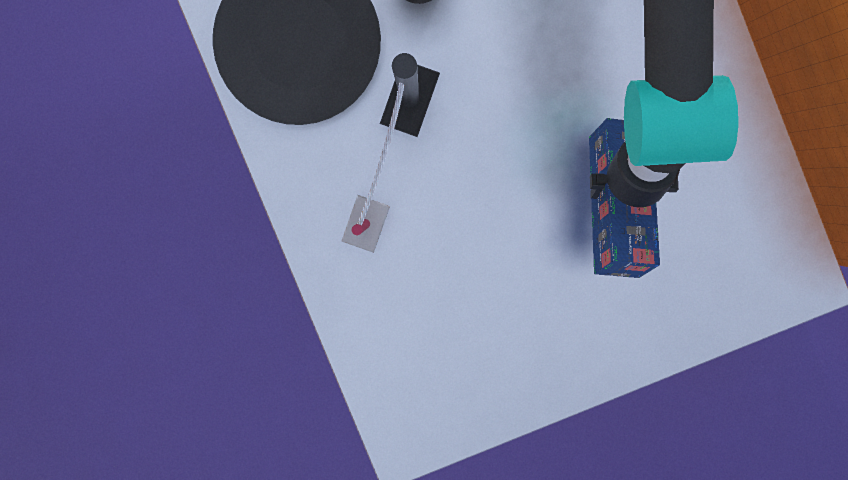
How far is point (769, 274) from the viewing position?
1.551 m

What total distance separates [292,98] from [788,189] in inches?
31.92

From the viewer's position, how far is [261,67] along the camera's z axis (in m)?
1.528

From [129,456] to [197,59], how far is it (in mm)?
944

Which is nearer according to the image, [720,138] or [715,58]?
[720,138]

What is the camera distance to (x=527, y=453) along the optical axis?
225.8 centimetres

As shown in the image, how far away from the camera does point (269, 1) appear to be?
4.991 ft

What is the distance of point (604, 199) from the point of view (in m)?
1.357

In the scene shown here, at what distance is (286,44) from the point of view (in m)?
1.526

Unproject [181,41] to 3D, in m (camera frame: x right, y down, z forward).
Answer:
(-0.558, -0.456, 2.201)

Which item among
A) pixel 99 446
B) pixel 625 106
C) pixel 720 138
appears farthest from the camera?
pixel 99 446

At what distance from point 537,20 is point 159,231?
1.110m

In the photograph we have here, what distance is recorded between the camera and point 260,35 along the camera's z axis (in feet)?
5.002

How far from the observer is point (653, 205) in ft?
4.424

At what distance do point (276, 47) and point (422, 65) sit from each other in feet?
0.769

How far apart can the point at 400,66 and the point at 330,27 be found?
459mm

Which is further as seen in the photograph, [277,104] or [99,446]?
[99,446]

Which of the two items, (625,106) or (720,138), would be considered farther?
(625,106)

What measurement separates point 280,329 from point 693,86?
137.9 centimetres

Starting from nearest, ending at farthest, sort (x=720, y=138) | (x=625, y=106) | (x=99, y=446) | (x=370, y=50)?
(x=720, y=138), (x=625, y=106), (x=370, y=50), (x=99, y=446)

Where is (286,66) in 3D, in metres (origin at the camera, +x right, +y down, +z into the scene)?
(-0.219, -0.277, 1.528)

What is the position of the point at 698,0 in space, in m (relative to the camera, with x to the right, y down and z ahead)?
(0.301, -0.262, 1.049)

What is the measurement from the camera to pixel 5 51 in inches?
86.70
